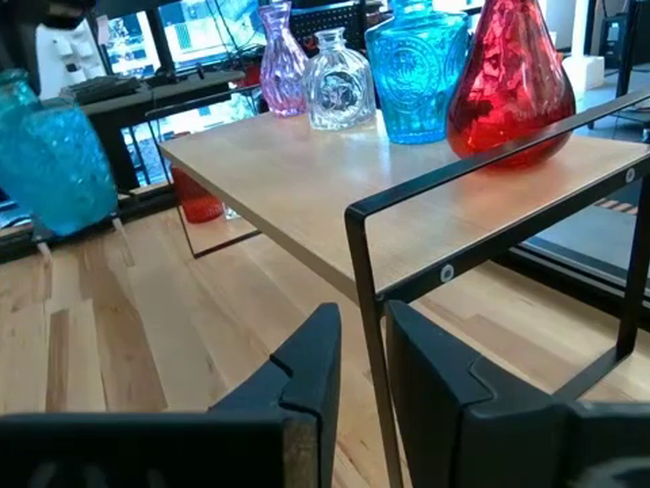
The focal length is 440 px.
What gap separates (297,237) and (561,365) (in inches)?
8.55

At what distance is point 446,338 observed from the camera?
8.2 centimetres

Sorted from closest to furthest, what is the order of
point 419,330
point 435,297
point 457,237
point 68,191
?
point 419,330 < point 457,237 < point 68,191 < point 435,297

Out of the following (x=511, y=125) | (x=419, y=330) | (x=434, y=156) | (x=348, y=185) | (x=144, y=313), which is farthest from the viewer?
(x=144, y=313)

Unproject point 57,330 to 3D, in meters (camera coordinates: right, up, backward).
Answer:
(-0.279, -0.090, -0.453)

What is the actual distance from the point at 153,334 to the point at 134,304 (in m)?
0.073

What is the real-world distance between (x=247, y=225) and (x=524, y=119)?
0.440m

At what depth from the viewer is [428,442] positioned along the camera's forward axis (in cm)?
7.4

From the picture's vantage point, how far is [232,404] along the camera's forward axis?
0.060m

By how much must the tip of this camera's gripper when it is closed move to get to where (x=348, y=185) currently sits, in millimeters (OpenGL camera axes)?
(5, 55, -160)

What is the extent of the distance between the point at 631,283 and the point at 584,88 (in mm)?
4105

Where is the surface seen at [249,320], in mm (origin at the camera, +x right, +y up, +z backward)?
(-71, -72, -415)

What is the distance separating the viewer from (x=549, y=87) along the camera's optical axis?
8.88 inches

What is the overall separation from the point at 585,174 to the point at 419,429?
0.660ft

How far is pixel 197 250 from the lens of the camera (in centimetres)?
57.0

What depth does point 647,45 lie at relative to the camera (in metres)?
3.254

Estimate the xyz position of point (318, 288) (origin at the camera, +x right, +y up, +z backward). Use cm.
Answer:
(-0.6, -4.5, -44.7)

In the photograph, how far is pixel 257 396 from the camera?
6.1 cm

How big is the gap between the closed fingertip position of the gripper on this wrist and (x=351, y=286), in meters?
0.068

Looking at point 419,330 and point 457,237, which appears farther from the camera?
point 457,237

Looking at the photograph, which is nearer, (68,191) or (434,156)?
(434,156)

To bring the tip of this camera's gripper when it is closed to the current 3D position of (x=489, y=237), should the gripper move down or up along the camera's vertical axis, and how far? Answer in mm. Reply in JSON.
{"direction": "up", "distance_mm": 21}

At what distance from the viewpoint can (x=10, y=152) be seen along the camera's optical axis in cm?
32.8

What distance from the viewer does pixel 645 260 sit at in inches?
10.01

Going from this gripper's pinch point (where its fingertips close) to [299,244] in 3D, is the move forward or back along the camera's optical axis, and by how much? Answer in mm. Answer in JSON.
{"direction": "forward", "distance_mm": 101}

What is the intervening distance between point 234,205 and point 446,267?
0.517ft

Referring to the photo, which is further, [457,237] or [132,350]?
[132,350]
